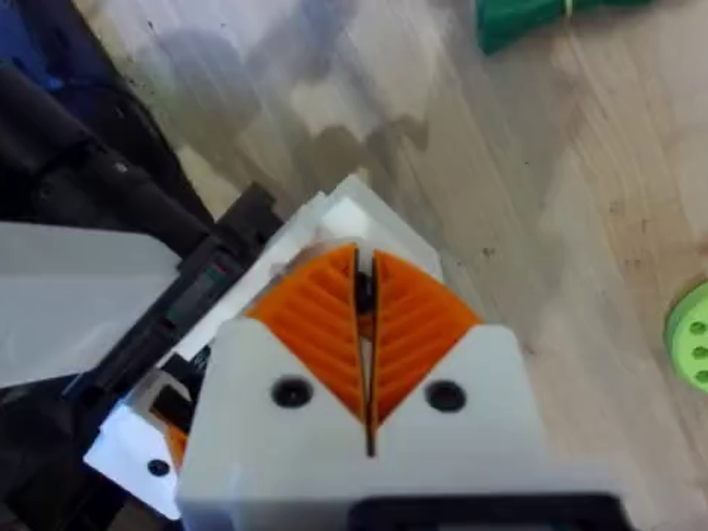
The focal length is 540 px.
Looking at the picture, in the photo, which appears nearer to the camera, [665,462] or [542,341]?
[542,341]

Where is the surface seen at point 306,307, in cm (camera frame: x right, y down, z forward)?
(-1.6, 1.4, 17.5)

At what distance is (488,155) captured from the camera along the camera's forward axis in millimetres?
346

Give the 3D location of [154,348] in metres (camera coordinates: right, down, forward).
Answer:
(-0.077, 0.032, 0.207)

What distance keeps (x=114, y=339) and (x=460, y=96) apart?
0.243 metres

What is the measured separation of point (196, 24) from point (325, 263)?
0.230 m

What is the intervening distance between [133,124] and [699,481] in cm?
50.3

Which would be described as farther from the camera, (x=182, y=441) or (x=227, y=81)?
(x=227, y=81)

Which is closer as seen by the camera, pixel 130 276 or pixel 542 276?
pixel 130 276

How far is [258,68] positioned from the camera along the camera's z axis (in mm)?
346

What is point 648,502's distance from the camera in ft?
1.485

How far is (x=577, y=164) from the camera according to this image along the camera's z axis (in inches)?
13.32

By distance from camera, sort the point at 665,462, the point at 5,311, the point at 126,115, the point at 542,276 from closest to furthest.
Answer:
the point at 5,311 → the point at 126,115 → the point at 542,276 → the point at 665,462

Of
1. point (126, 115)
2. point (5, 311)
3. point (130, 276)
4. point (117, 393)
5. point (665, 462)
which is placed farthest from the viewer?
point (665, 462)

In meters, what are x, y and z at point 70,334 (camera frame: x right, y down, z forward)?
(-0.091, 0.022, 0.174)

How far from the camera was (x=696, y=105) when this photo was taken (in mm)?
311

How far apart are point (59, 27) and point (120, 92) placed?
0.170ft

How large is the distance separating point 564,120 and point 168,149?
25.4cm

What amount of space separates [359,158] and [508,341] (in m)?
0.247

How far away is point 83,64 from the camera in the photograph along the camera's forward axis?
340 mm

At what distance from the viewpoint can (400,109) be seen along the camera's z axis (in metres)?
0.342

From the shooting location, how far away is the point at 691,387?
1.300 ft

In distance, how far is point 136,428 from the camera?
23.9 centimetres
